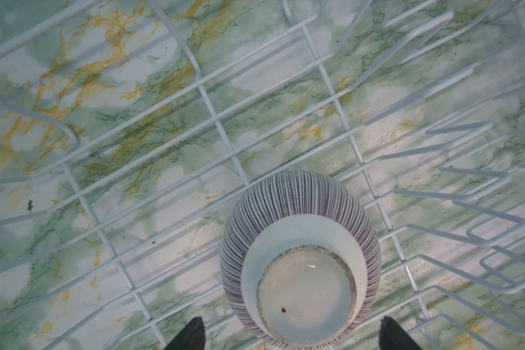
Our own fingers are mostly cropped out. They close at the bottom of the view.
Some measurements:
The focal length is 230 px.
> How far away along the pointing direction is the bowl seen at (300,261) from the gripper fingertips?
2.6 centimeters
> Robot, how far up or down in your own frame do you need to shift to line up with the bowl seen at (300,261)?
1.0 centimeters up
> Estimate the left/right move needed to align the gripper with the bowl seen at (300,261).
0.6 centimeters right
